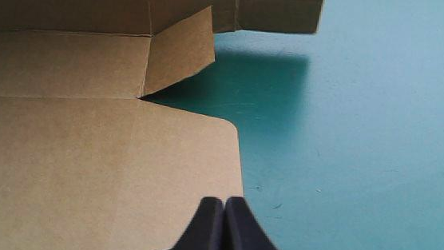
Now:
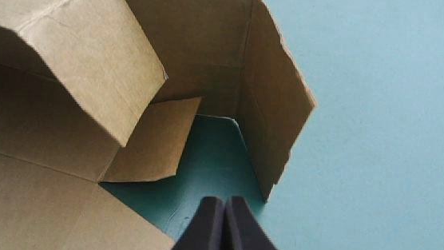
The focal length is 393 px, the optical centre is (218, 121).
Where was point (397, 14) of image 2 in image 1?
out of view
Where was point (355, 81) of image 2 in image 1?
[354, 40]
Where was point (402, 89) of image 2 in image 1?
[399, 44]
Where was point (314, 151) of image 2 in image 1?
[324, 87]
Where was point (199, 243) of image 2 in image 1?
on the gripper
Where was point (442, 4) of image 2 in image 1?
out of view
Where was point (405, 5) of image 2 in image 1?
out of view
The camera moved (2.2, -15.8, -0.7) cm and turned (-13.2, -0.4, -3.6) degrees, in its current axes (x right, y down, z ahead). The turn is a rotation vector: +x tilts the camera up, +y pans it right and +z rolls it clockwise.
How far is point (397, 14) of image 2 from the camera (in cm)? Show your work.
Same point in image 1: out of view, so can't triangulate
Depth: about 55.6 cm
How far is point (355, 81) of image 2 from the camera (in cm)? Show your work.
Same point in image 1: (354, 40)
Lens distortion: small
Without the rotation = (354, 40) rotated by (13.2, 0.4, 3.6) degrees = (376, -51)
Disparity in y = -51 - 81 = -132 px
Pixels from centre = -51 - 121 = -172 px
Depth = (focal length * move down - pixels from centre * move ahead) / disparity = (393 * (-15.8) - (-172) * (-0.7)) / (-132) = (-6209.4 - 120.4) / (-132) = -6329.8 / (-132) = 48.0 cm
